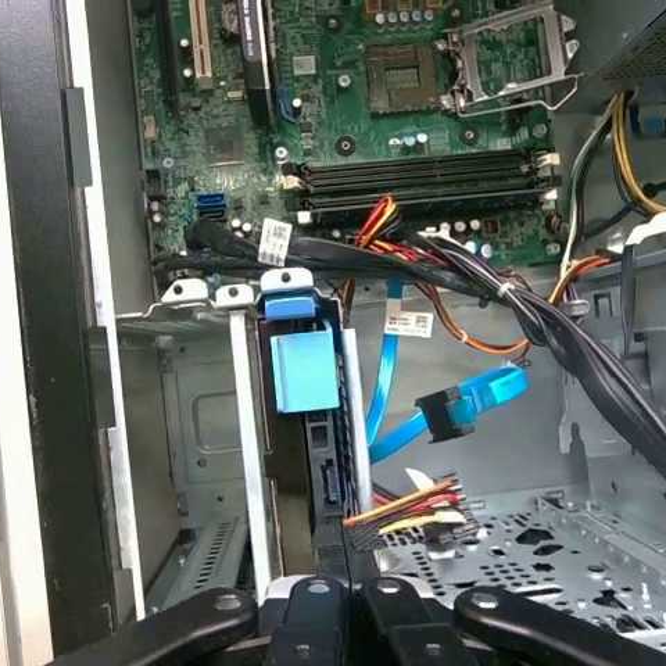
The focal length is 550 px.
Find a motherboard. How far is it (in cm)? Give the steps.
Pixel: (293, 111)
Endpoints: (140, 133), (550, 133)
Apparent span = 550 - 140 = 410 px
Actual span ≈ 24.4 cm
Distance from the camera = focal length · actual span / apparent span = 550 · 24.4 / 410 = 32.7 cm
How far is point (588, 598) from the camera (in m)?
0.225
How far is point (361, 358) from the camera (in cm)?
33.9
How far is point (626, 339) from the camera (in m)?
0.252
